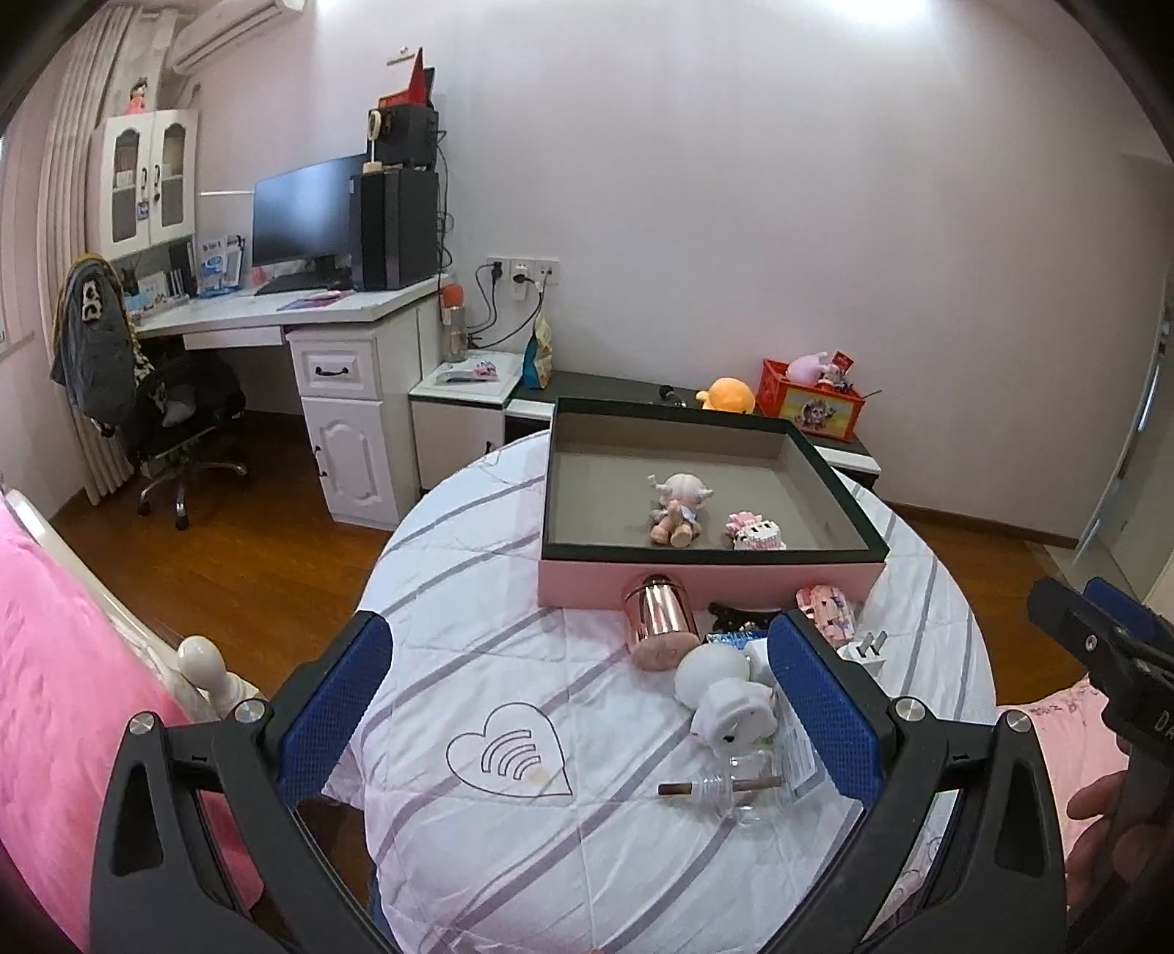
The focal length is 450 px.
I'm curious how wide the rose-gold cup located at column 662, row 627 is. (Unit: centimetres) Reply in plain English.
Looks like 4.2 cm.
Find the real distance, not the image one, between the rose-gold cup located at column 662, row 627 and the white toy located at column 731, row 707. (Unit: centimetres) Reply in plain English.
Approximately 6.8 cm.
